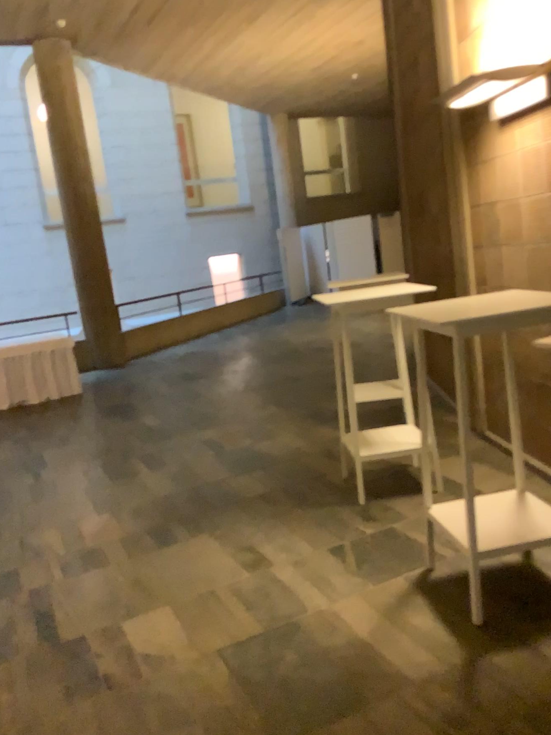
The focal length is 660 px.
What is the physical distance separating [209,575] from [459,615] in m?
1.17

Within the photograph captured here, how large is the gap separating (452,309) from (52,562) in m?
2.43

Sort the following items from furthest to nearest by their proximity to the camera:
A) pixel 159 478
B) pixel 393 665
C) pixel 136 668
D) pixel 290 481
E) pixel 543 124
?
pixel 159 478 → pixel 290 481 → pixel 543 124 → pixel 136 668 → pixel 393 665

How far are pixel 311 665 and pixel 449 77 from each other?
12.3ft

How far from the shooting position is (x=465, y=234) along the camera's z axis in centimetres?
454

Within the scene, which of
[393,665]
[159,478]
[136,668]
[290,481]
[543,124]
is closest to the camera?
[393,665]

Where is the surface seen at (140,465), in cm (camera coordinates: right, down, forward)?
(-99, 72, 487)

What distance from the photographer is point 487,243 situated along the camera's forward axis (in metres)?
4.16

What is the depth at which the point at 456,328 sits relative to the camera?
239 cm

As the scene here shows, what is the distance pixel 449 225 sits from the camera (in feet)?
16.3

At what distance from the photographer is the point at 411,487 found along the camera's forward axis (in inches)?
155

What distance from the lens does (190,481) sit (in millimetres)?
4444

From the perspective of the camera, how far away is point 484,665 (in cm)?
227

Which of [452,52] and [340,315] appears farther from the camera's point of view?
[452,52]

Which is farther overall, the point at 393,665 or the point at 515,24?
the point at 515,24

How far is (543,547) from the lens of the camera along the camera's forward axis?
2.91 m

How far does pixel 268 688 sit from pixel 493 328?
148 centimetres

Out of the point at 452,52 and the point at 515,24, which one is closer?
the point at 515,24

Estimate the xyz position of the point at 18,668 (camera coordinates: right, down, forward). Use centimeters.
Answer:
(-100, 117, 261)

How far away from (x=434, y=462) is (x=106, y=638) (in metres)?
1.56

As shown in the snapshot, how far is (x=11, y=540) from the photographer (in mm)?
3857

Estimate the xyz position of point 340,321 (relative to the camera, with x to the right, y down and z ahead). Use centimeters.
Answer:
(36, -25, 369)

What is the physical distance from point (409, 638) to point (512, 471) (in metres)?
0.81
